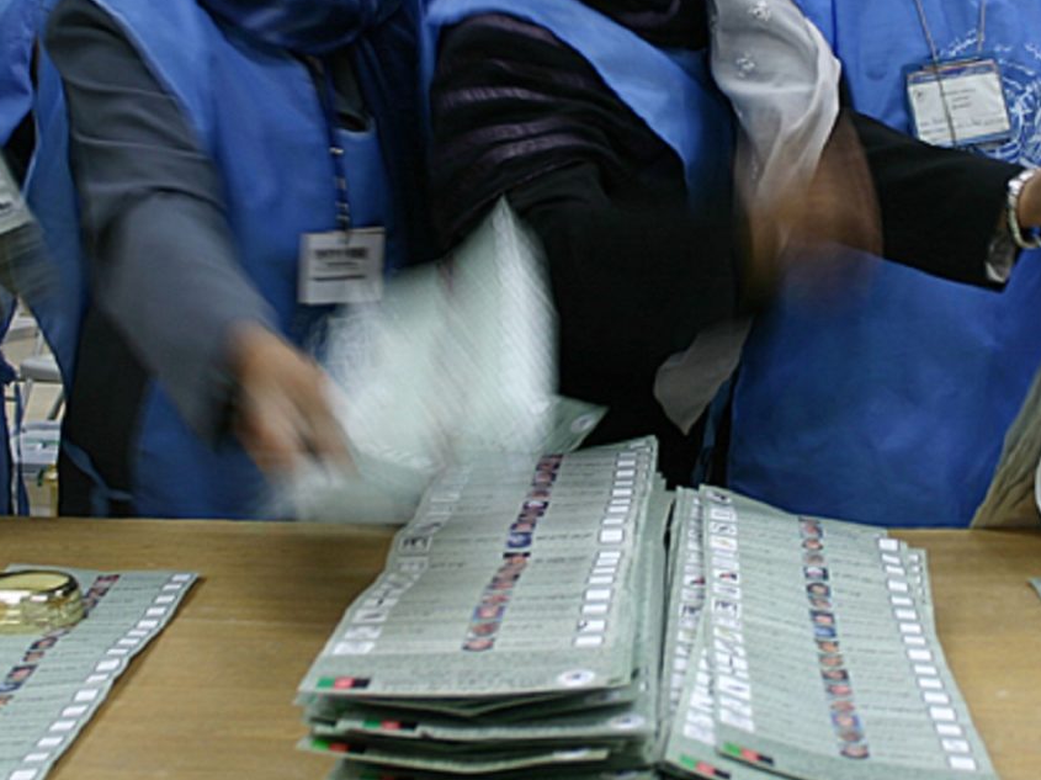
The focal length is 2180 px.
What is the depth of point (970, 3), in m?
2.069
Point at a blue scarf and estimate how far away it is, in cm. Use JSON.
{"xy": [320, 17], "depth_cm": 196.5}
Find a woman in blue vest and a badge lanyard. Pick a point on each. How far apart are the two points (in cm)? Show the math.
Woman in blue vest: pixel (925, 68), depth ≈ 202.9 cm
Badge lanyard: pixel (351, 243), depth ≈ 191.7 cm
Offset across the image ≈ 54.3 cm
Depth offset = 202.9 - 191.7 = 11.2 cm
Distance = √(offset across the image² + depth offset²) = √(54.3² + 11.2²) = 55.4 cm
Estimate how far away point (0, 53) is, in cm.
214.6
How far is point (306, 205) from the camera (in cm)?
192.0
